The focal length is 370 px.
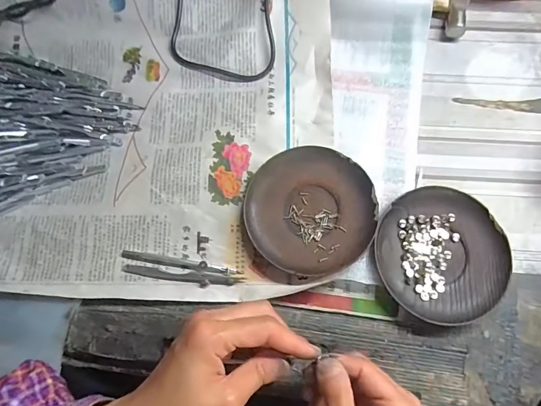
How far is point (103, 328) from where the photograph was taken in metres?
0.310

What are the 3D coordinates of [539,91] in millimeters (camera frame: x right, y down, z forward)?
(274, -113, 380)

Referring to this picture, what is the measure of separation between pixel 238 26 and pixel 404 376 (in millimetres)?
368

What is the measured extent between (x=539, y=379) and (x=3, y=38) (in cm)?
61.3

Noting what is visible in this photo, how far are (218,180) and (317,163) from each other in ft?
0.313

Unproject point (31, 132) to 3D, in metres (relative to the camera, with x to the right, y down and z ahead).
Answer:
(-0.232, -0.068, 0.363)

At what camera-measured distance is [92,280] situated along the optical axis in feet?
1.096

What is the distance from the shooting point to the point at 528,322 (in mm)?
325

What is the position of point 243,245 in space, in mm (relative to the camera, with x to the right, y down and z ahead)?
(-25, 39, 344)

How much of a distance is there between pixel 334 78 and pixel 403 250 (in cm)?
18.8

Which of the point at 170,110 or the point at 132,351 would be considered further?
the point at 170,110

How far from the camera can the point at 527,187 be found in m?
0.357

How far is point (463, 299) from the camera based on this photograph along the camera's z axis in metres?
0.321

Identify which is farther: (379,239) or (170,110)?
(170,110)

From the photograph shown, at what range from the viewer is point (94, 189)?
358 millimetres

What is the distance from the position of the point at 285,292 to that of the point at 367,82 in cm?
22.9

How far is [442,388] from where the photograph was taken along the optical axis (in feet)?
1.021

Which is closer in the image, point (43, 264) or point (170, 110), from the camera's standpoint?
point (43, 264)

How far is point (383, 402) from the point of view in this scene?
0.248 meters

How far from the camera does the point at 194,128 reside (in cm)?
37.3

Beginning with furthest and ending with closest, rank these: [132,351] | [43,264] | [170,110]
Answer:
[170,110] > [43,264] > [132,351]

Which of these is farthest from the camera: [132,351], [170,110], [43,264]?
[170,110]

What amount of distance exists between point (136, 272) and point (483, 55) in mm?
411
